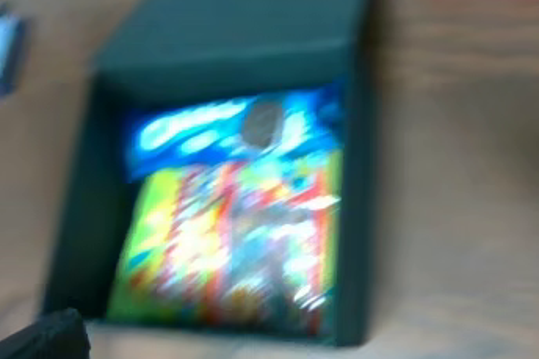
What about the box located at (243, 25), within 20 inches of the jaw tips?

yes

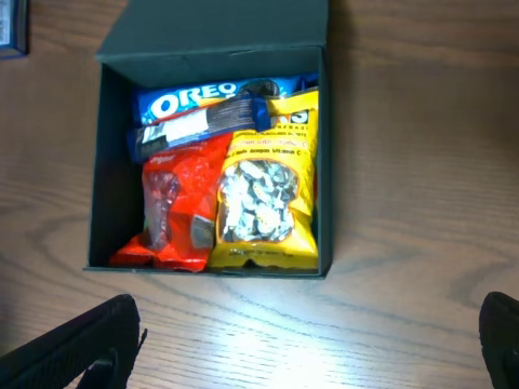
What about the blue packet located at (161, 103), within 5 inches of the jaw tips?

no

